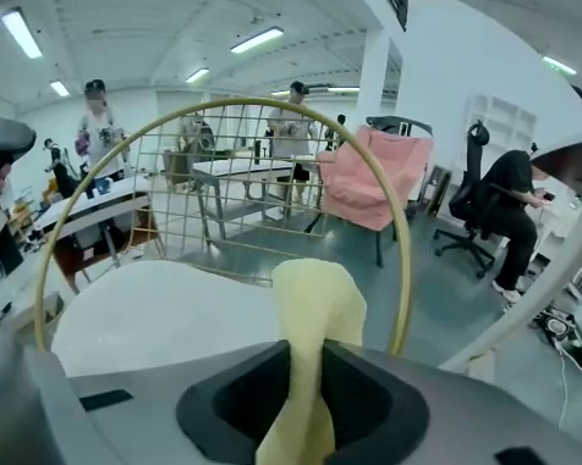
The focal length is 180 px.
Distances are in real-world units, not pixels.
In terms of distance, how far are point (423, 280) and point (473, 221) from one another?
72.8 cm

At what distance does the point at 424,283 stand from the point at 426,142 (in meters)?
1.026

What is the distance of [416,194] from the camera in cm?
176.1

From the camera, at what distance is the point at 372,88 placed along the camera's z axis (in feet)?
6.419

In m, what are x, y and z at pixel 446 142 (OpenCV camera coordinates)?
(2.265, -1.407, 2.055)

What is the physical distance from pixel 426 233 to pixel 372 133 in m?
1.132

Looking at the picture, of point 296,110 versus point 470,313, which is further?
point 470,313

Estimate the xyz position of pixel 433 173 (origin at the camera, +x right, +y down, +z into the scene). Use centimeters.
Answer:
(184.9, -81.4, 197.7)

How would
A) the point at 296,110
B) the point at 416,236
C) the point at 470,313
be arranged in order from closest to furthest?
the point at 296,110 → the point at 470,313 → the point at 416,236

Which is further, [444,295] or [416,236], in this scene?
[416,236]

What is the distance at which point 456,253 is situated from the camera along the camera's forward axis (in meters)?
1.293

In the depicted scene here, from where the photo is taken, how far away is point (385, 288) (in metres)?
0.925

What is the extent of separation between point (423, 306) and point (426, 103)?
3064mm

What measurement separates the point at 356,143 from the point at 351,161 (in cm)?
123.0

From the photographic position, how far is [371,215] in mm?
1039

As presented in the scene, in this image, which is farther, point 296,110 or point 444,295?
point 444,295

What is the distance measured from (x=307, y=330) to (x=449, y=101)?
11.540 feet

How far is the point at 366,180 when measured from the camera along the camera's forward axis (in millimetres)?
1289

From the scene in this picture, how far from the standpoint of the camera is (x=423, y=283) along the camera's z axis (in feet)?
3.139

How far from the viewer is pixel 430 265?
1.127m

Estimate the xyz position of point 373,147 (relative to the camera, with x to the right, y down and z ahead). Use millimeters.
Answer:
(660, -713, 1354)

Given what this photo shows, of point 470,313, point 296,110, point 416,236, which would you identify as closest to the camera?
point 296,110

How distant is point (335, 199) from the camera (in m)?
1.187
